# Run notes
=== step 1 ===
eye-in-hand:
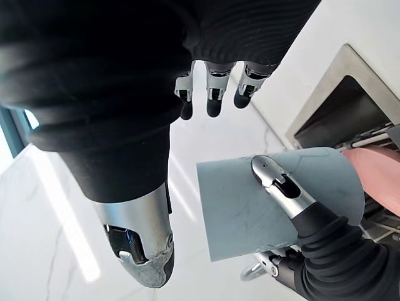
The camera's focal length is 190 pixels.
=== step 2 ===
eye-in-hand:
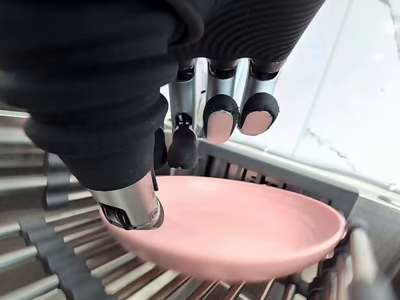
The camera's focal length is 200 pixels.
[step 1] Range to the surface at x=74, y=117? About 5 cm.
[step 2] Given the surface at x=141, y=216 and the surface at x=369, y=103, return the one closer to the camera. The surface at x=141, y=216 is closest.
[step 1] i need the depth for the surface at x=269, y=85 Roughly 44 cm.
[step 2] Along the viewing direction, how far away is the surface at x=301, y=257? The camera is 11 cm from the surface at x=301, y=257.
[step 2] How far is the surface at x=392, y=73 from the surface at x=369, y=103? Around 5 cm, point to point.
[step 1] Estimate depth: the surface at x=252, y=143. Around 66 cm.
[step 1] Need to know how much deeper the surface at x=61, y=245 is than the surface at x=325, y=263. Roughly 59 cm.
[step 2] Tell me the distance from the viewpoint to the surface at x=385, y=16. Approximately 32 cm.
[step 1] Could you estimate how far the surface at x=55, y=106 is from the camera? That's 5 cm.
